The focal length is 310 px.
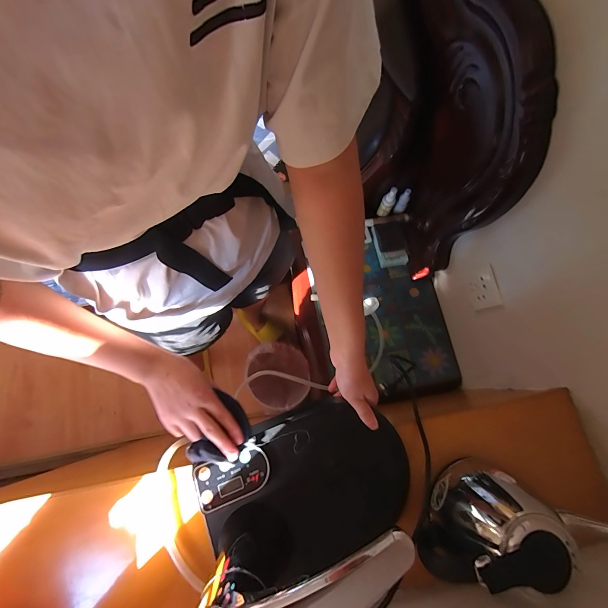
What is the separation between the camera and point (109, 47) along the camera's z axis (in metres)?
0.18

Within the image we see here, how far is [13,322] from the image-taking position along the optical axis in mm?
338

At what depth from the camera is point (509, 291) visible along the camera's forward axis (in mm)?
586

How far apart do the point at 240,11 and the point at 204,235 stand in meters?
0.22

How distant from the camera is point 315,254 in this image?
36.9 cm

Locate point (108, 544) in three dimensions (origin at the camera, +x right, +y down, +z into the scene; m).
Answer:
(-0.276, 0.339, 0.443)

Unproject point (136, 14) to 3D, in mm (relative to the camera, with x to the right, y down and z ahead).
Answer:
(-92, -159, 172)

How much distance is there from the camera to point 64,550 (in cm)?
43.5

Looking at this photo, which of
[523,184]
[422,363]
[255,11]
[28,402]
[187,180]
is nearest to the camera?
[255,11]

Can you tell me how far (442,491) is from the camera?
1.369 ft

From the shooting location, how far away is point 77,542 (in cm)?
43.7

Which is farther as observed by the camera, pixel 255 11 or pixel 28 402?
pixel 28 402

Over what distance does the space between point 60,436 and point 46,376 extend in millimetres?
251

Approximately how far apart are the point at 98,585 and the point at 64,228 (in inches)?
19.35

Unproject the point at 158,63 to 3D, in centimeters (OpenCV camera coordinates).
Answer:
(-8.8, -14.7, 19.1)

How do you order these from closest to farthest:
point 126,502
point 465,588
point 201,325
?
point 465,588 < point 126,502 < point 201,325

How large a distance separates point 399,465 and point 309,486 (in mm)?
131

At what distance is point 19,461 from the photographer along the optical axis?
1.16 metres

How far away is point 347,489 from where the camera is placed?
437mm

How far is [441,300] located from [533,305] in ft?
0.95

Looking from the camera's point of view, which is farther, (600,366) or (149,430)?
(149,430)

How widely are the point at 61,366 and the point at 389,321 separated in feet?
4.38

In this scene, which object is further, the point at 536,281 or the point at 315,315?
the point at 315,315
